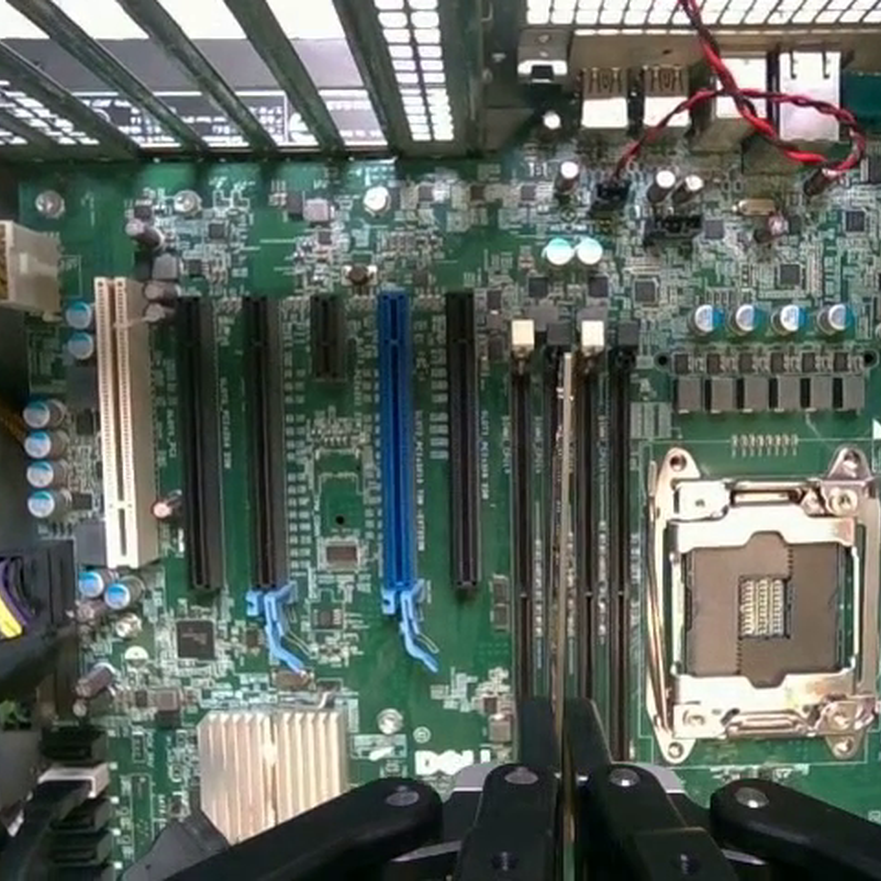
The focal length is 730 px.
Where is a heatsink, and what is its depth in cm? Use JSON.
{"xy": [268, 764], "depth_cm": 22.9}
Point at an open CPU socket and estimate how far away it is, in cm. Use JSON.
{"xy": [766, 606], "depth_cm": 23.5}
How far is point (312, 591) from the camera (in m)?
0.233
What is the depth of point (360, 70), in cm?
16.7
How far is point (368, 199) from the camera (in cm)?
22.5
